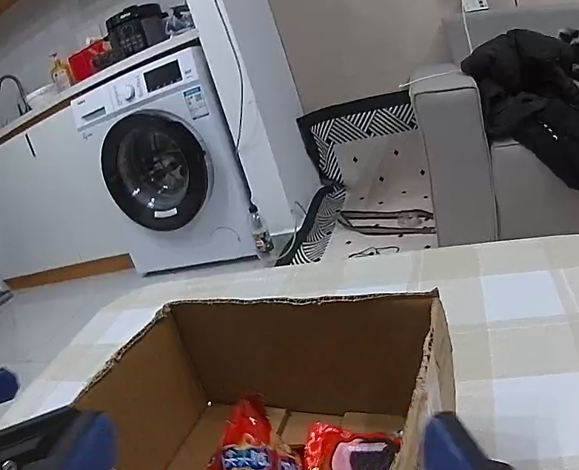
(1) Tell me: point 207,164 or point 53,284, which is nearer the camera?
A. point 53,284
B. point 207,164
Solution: B
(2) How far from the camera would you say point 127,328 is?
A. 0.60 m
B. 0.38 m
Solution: A
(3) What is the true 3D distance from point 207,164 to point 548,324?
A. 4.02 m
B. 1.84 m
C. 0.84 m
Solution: B
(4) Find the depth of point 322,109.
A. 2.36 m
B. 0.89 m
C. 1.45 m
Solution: A
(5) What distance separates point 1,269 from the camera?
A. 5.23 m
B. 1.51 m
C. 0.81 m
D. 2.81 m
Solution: D
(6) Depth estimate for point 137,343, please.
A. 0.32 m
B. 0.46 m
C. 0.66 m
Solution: A
